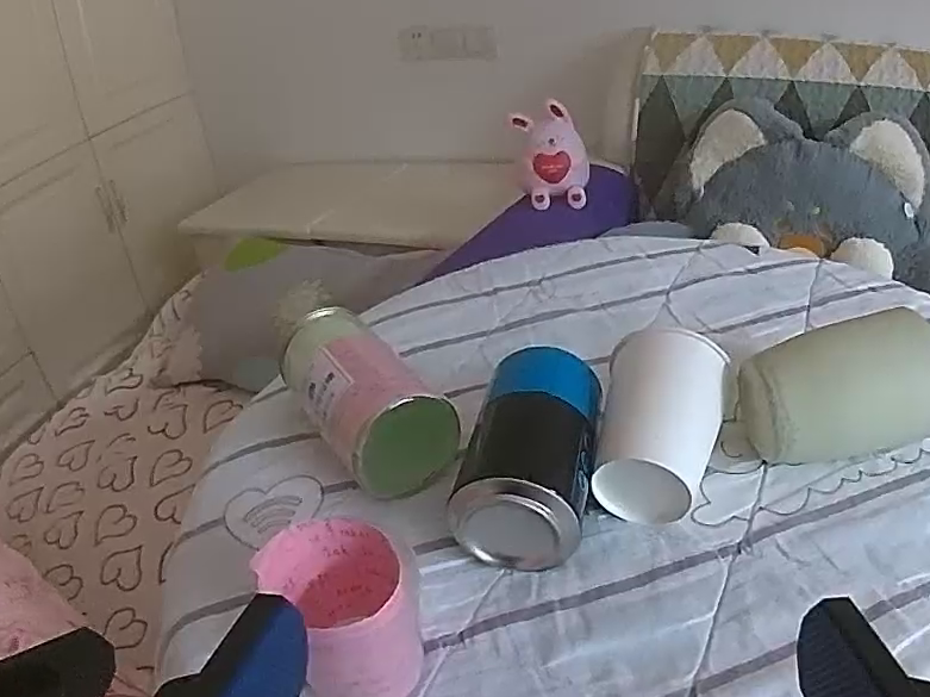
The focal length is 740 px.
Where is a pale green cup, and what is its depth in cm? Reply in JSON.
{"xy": [843, 385], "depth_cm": 36.6}
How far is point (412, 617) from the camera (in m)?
0.293
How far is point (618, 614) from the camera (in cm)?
33.4
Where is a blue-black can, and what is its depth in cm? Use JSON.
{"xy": [534, 456], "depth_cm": 34.5}
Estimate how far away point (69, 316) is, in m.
1.720
